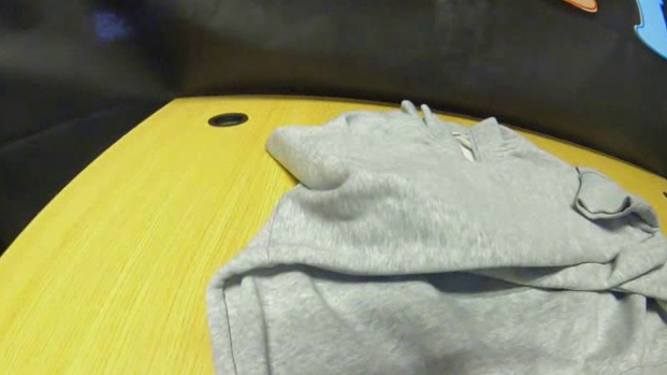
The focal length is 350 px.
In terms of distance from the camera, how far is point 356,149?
0.981 ft

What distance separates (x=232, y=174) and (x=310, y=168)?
9.4 cm

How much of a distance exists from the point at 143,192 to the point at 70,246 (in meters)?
0.088

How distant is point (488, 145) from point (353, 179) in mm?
261

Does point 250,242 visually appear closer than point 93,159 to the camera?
Yes

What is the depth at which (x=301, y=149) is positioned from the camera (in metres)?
0.280

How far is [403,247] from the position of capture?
193 millimetres

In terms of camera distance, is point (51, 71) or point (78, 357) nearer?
point (78, 357)

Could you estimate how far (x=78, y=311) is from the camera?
6.28 inches

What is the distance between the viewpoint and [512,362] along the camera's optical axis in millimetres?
142

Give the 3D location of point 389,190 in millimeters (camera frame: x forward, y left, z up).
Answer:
(199, -32, -1)

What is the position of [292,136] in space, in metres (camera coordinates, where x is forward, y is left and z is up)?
(0.307, 0.035, 0.053)

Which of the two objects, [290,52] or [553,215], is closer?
[553,215]

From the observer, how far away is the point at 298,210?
0.226 metres

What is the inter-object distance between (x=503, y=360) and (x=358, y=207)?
0.423 feet

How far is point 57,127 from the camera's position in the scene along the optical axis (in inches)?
16.77

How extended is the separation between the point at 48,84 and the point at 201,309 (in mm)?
509

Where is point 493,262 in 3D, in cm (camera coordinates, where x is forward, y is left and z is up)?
(18.0, -9.4, -4.4)

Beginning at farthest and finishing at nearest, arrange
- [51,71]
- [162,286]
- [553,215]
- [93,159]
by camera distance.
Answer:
[93,159] → [51,71] → [553,215] → [162,286]

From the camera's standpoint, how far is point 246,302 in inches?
6.88

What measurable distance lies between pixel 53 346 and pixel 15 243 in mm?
152

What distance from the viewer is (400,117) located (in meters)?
0.398

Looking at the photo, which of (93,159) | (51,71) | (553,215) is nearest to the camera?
(553,215)
